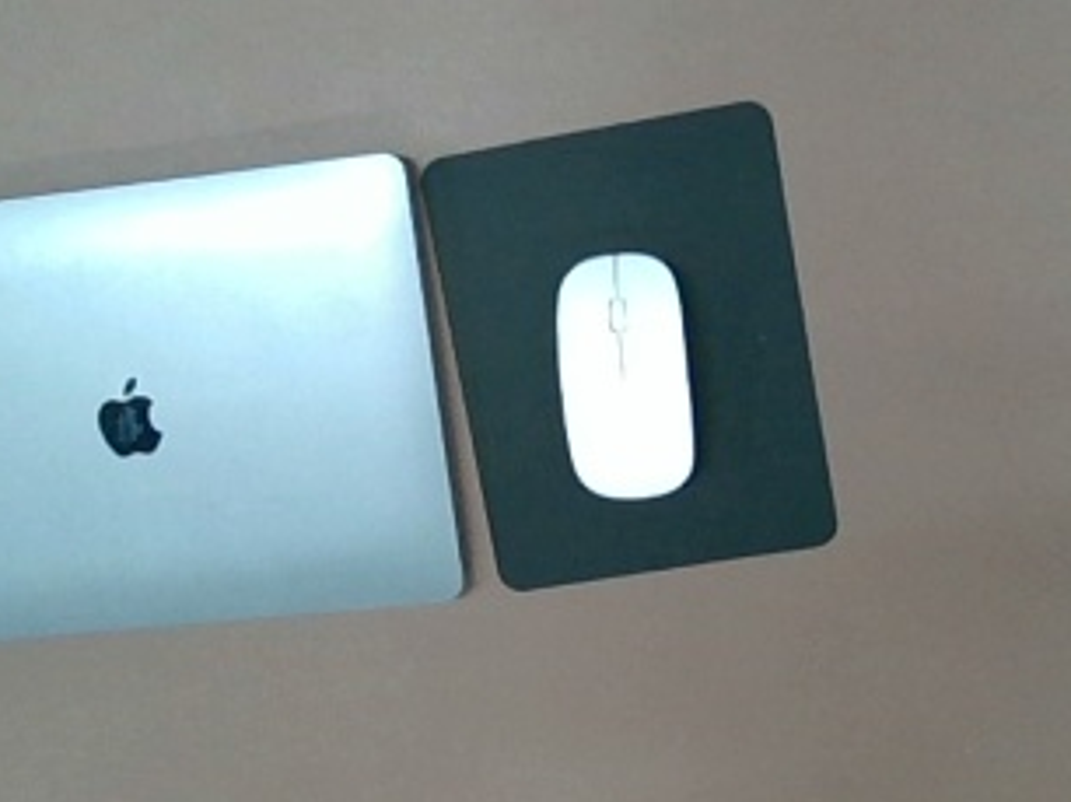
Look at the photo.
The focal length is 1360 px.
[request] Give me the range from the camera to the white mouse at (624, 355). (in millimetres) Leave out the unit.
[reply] 609
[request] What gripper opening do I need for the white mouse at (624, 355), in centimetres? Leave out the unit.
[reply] 5.7
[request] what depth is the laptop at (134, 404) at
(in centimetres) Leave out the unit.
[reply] 64.2
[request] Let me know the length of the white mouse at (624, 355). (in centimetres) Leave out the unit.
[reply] 11.1
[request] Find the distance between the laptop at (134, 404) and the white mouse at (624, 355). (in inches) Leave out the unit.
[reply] 9.4
